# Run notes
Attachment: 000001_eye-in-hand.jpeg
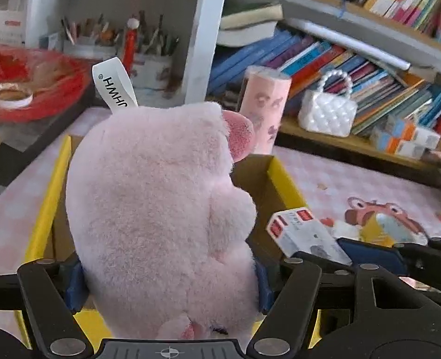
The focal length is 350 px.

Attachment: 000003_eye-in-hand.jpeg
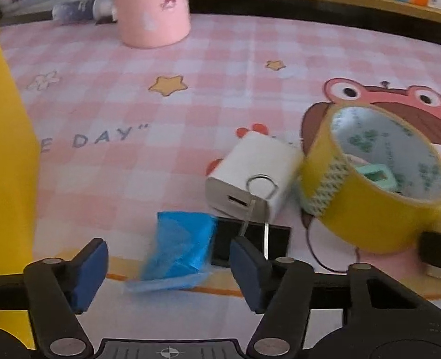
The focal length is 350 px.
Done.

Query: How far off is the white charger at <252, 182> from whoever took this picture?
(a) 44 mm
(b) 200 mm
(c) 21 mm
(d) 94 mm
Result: (b) 200 mm
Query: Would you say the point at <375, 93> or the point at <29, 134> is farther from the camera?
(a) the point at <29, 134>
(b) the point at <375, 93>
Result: (b) the point at <375, 93>
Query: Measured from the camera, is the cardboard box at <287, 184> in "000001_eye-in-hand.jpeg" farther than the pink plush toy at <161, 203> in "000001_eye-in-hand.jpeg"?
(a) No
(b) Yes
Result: (b) Yes
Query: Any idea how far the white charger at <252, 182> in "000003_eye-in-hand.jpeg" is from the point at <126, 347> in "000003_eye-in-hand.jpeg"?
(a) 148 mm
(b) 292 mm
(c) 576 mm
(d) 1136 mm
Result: (a) 148 mm
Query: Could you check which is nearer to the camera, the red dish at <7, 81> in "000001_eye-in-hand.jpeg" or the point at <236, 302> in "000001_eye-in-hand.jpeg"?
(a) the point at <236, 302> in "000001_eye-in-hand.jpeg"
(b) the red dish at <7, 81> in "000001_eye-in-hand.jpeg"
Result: (a) the point at <236, 302> in "000001_eye-in-hand.jpeg"
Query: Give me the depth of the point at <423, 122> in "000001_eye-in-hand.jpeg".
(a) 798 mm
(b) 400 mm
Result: (a) 798 mm
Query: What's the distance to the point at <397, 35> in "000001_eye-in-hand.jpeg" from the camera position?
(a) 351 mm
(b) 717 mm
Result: (b) 717 mm
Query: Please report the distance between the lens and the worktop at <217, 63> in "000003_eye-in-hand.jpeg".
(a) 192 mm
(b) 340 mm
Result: (b) 340 mm
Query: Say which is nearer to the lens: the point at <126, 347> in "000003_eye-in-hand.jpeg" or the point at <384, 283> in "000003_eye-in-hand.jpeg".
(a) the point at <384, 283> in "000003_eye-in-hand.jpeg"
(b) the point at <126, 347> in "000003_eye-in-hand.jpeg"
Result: (b) the point at <126, 347> in "000003_eye-in-hand.jpeg"
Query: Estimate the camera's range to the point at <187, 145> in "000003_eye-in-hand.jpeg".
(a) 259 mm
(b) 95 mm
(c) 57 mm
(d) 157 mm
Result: (a) 259 mm
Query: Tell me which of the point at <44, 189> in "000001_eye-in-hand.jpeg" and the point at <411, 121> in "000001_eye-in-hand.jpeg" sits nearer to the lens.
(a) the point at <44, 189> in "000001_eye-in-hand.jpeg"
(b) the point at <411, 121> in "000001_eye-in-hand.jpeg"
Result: (a) the point at <44, 189> in "000001_eye-in-hand.jpeg"
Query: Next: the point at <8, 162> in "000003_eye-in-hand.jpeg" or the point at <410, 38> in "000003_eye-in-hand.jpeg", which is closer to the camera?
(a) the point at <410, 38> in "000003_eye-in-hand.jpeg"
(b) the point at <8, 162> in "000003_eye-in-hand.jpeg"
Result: (b) the point at <8, 162> in "000003_eye-in-hand.jpeg"
